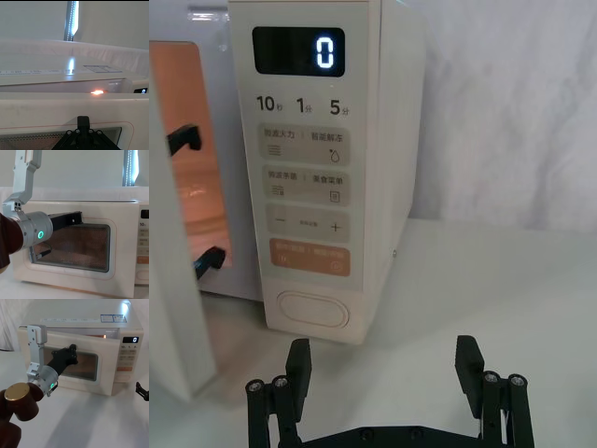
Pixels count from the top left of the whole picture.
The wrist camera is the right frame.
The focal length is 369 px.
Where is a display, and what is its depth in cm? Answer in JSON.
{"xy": [298, 49], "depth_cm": 19.6}
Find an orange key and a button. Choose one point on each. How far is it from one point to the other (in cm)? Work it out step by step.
Orange key: at (310, 256), depth ≈ 25.4 cm
Button: at (312, 309), depth ≈ 27.5 cm
Offset across the image ≈ 4.2 cm
Depth offset = 27.5 − 25.4 = 2.1 cm
Distance = √(offset across the image² + depth offset²) = √(4.2² + 2.1²) = 4.7 cm
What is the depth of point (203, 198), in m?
0.442
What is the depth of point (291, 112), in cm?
21.3
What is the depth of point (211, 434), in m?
0.229
